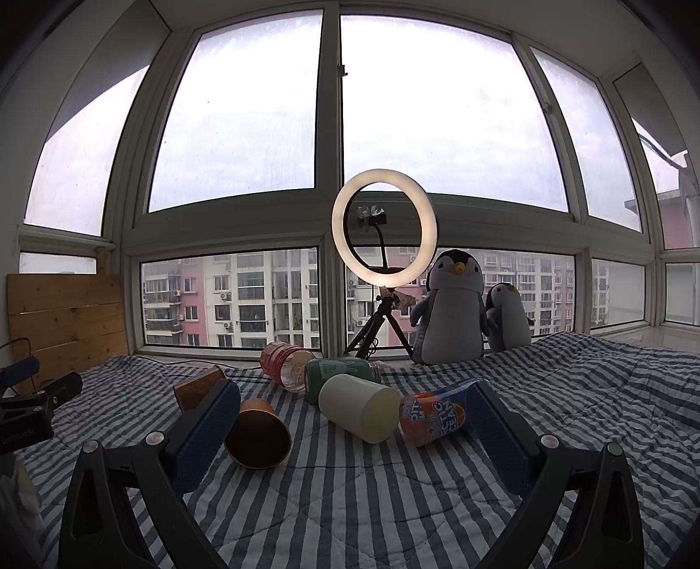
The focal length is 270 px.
distance from camera to the spot at (373,318) = 645 mm
distance from camera to the spot at (563,431) = 244 mm
distance from camera to the spot at (551,360) = 485 mm
distance from camera to the spot at (433,130) = 718 mm
distance from camera to the spot at (346,107) = 705 mm
distance from camera to the spot at (293,263) = 752 mm
